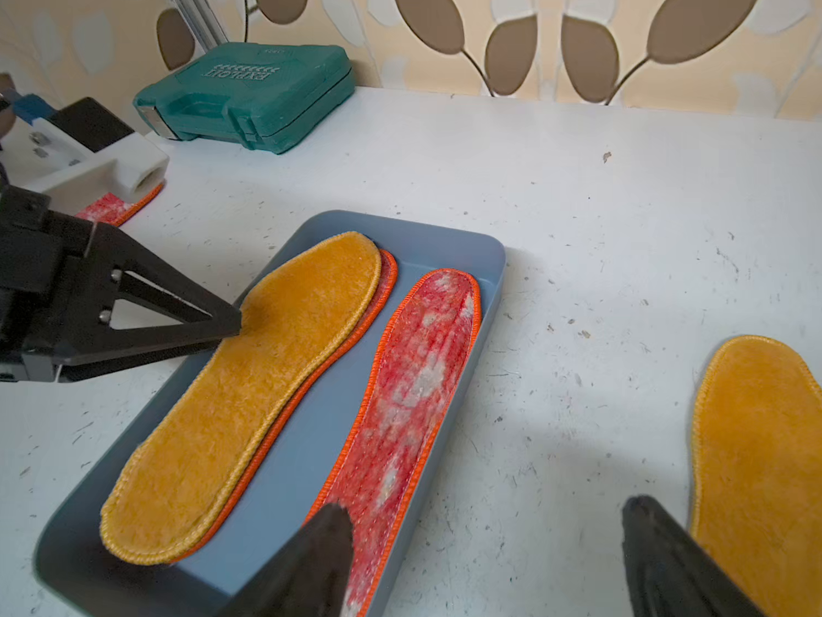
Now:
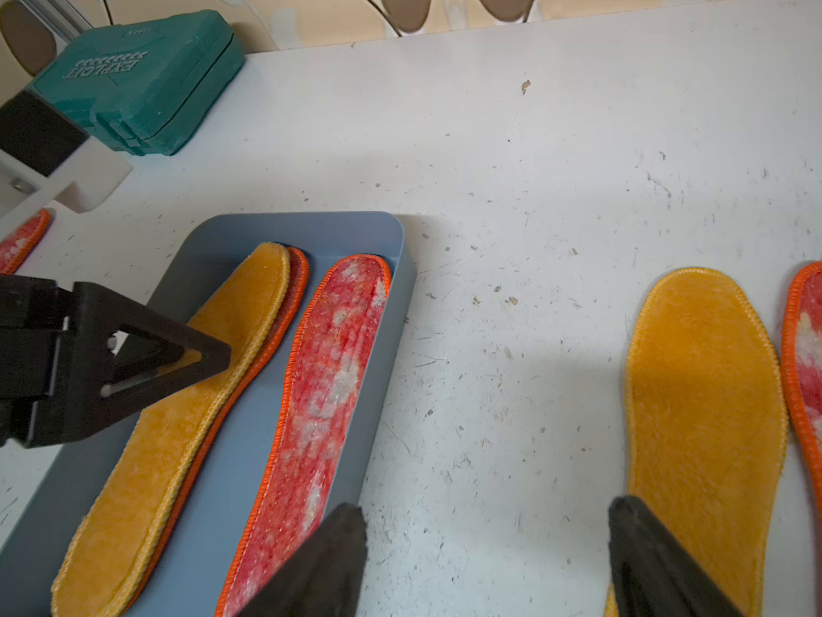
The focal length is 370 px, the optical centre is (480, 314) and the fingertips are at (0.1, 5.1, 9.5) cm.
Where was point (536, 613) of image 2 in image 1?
out of view
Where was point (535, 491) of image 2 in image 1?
[598, 510]
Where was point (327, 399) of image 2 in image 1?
[411, 390]
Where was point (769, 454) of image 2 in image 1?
out of view
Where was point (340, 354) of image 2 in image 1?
[426, 352]
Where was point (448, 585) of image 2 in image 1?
[506, 585]
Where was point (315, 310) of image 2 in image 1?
[407, 309]
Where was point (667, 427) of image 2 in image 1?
[734, 473]
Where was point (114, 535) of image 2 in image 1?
[190, 471]
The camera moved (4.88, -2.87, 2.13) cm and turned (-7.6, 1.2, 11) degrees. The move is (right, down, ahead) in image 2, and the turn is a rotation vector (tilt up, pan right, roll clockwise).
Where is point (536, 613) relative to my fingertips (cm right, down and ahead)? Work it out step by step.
Match in image 1: out of view, so can't triangulate
Estimated depth ≈ 17.7 cm
Right of the camera ≈ 2.6 cm
Down from the camera ≈ 13.4 cm
From the fingertips = (right, down, depth) − fingertips = (2.6, 13.4, 17.7) − (0.1, 5.1, 9.5) = (2.5, 8.3, 8.2) cm
If I closed now, would that point be between the fingertips? no
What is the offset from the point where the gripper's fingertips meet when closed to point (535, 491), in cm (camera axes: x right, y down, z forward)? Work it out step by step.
Match in image 1: (598, 510)
Lens distortion: small
Without the rotation = (598, 510) rotated by (7.6, -1.2, -11) degrees = (612, 427)
Shift in x = 612 − 535 = 77 px
Pixels from centre = 612 − 480 = 132 px
Depth = (focal length × move right − pixels from centre × move ahead) / shift = (370 × 4.88 − 132 × 2.13) / 77 = (1805.6 − 281.16) / 77 = 1524.44 / 77 = 19.8 cm
Right of the camera ≈ 3.0 cm
Down from the camera ≈ 8.9 cm
From the fingertips = (right, down, depth) − fingertips = (3.0, 8.9, 19.8) − (0.1, 5.1, 9.5) = (2.9, 3.8, 10.3) cm
If I closed now, would that point be between the fingertips? no
